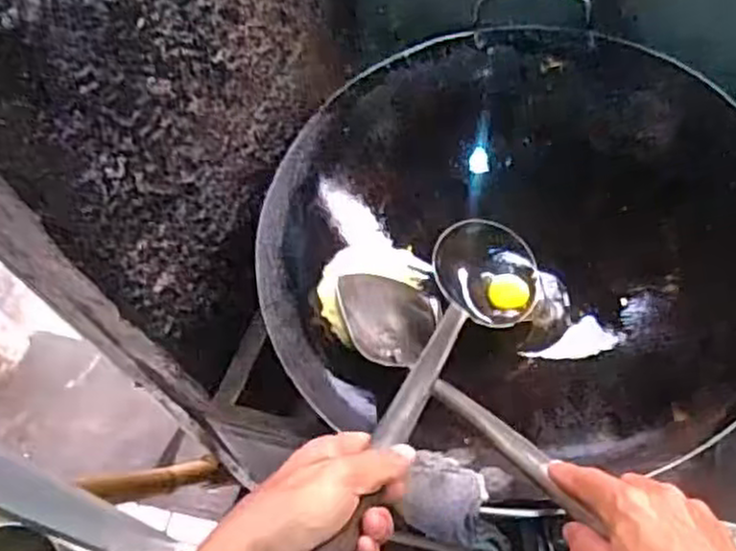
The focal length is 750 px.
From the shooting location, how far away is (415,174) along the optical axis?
0.78 metres

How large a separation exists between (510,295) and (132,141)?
13.93 inches

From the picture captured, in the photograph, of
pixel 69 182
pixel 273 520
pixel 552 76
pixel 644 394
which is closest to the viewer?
pixel 273 520

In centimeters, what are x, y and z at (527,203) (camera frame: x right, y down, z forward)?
(17.1, -7.6, 78.2)

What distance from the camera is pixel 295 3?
0.80 metres

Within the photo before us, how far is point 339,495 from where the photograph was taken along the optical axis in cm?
39.9

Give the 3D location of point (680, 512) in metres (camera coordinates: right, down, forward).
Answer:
(0.172, 0.130, 0.384)

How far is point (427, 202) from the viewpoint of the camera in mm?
787

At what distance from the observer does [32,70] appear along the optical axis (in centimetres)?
50.1

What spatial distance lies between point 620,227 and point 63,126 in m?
0.50

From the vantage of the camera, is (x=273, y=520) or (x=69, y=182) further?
(x=69, y=182)

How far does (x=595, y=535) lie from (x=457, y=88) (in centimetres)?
49.9

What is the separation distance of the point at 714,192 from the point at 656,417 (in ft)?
0.79

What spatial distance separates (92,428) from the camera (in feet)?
5.61

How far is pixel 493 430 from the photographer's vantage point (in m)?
0.54

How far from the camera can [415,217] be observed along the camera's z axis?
0.78 m

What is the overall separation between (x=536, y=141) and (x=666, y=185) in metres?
0.14

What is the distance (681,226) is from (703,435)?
0.24 meters

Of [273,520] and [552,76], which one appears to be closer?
[273,520]

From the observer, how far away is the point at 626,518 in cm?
38.8

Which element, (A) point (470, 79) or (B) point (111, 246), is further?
(A) point (470, 79)

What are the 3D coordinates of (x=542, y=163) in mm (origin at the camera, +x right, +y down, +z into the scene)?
(186, -118, 777)

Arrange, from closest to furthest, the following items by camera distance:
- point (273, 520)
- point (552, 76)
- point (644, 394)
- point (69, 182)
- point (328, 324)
1. point (273, 520)
2. point (69, 182)
3. point (644, 394)
4. point (328, 324)
5. point (552, 76)
